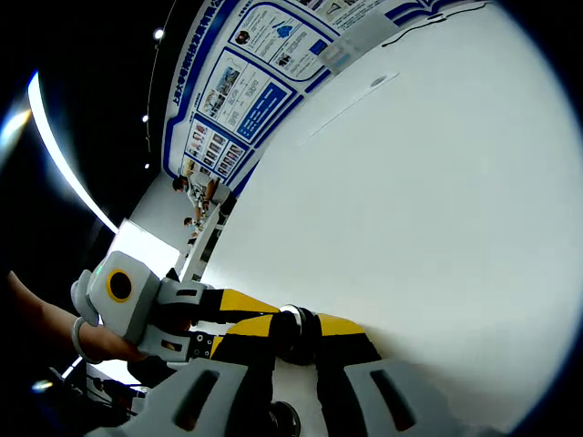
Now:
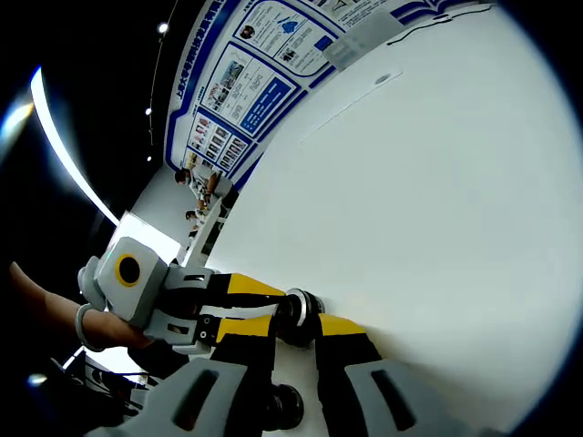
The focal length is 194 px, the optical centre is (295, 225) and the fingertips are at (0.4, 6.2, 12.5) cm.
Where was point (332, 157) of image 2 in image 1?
[327, 164]
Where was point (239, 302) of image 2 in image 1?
[232, 318]
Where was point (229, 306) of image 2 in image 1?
[222, 321]
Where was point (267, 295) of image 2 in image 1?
[260, 312]
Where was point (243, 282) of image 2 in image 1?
[236, 298]
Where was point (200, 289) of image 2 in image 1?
[193, 305]
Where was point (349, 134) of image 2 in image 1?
[345, 139]
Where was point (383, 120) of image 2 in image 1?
[379, 124]
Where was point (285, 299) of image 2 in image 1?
[280, 315]
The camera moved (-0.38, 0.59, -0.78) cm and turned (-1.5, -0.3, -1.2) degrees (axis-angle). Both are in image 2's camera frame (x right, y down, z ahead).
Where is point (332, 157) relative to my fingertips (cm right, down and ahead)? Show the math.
Same point in image 1: (327, 164)
Lens distortion: small
Corrected for the turn = (327, 164) rotated by (1.5, 0.3, 1.2) degrees = (330, 159)
Parallax in x = 330 - 332 = -2 px, too small to triangulate
Depth: about 26.3 cm
Right of the camera: about 5.3 cm
Down from the camera: about -9.7 cm
From the fingertips = (right, down, depth) - fingertips = (5.3, -9.7, 26.3) - (0.4, 6.2, 12.5) = (4.9, -15.9, 13.8) cm
Between the fingers? no
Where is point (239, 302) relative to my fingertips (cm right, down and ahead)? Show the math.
Same point in image 1: (232, 318)
Lens distortion: too large to triangulate
Depth: about 14.5 cm
Right of the camera: about -4.6 cm
Down from the camera: about 6.4 cm
From the fingertips = (right, down, depth) - fingertips = (-4.6, 6.4, 14.5) - (0.4, 6.2, 12.5) = (-5.0, 0.2, 2.0) cm
Between the fingers? no
